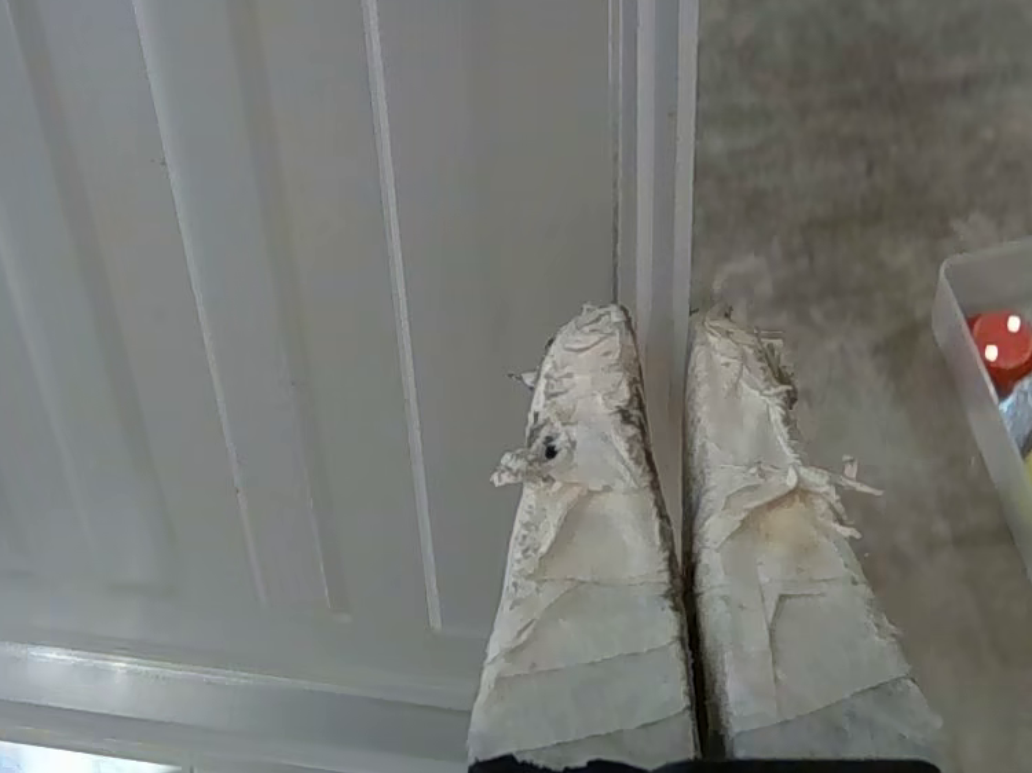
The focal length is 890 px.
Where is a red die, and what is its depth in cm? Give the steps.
Position in the image: (1002, 334)
Opposite edges: (993, 312), (1021, 378)
Apparent size = sqrt((1021 - 993)^2 + (378 - 312)^2) = 72 px
True size: about 5.3 cm
Distance from the camera = focal length * true size / apparent size = 890 * 5.3 / 72 = 65.5 cm
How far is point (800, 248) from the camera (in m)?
0.759
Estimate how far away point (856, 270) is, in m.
0.746
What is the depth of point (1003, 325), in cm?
66.1
